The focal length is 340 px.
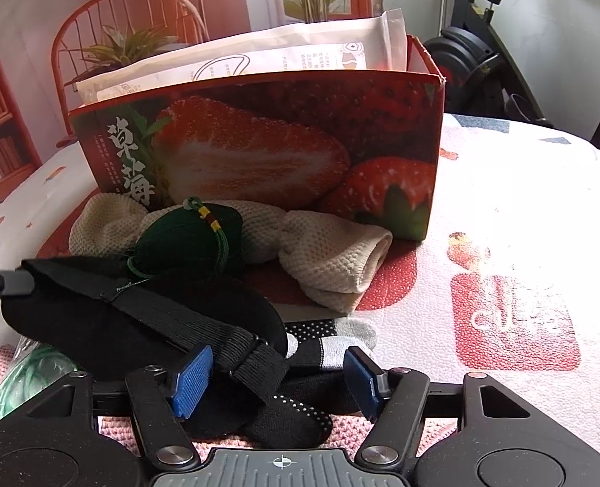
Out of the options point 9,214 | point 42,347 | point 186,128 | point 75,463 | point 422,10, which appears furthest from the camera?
point 422,10

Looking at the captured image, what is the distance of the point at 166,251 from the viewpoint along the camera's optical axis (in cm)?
22.0

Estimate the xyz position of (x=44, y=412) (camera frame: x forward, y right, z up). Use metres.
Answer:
(0.057, -0.059, -0.039)

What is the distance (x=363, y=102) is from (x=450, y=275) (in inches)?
5.21

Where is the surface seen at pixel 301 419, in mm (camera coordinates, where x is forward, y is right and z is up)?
(127, 1, -71)

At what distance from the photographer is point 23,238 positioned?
342mm

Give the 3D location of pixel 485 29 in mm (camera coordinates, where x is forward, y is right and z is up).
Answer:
(775, 554, 643)

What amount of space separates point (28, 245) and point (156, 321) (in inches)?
12.22

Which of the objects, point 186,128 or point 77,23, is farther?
point 77,23

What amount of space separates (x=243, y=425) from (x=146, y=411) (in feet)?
0.24

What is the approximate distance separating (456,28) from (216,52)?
1.04 metres

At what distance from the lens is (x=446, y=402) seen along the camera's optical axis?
7.9 cm

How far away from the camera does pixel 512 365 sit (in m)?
0.17

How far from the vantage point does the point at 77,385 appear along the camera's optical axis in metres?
0.07

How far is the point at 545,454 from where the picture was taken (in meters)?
0.04

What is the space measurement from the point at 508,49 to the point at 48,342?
4.847ft

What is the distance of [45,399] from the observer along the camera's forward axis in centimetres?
6.0

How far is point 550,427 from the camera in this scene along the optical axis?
0.175 ft

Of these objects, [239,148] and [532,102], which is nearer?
[239,148]

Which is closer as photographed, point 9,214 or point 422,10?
point 9,214

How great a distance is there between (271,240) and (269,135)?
0.07 m

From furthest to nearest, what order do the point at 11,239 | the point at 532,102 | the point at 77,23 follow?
the point at 532,102
the point at 77,23
the point at 11,239

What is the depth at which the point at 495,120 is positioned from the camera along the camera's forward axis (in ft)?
1.57
